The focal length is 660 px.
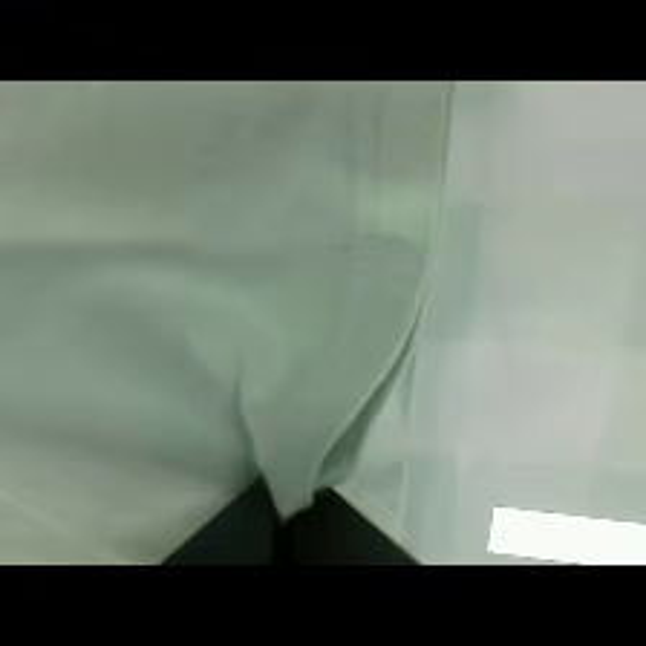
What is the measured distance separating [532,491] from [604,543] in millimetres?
29

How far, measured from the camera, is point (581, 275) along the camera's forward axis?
17.6 cm

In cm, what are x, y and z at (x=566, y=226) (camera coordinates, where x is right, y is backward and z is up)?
(7.4, -17.2, 3.5)

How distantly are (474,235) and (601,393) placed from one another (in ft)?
0.192

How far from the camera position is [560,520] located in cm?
20.9

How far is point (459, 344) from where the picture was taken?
192mm

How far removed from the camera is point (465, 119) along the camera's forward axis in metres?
0.167

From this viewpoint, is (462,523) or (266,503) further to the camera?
(462,523)

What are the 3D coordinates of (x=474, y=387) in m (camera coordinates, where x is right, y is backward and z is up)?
(0.058, -0.197, -0.009)

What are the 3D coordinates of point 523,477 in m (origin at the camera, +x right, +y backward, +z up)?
(0.075, -0.204, -0.036)

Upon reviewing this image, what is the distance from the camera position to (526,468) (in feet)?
0.665

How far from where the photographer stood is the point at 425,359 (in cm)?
19.6

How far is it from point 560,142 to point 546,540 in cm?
12.3

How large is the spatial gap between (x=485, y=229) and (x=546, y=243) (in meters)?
0.016

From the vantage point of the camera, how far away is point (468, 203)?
0.576 feet

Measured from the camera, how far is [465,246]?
181 millimetres

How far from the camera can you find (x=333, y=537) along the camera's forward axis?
145 mm

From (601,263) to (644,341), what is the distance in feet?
0.084

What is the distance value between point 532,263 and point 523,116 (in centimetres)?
3.8
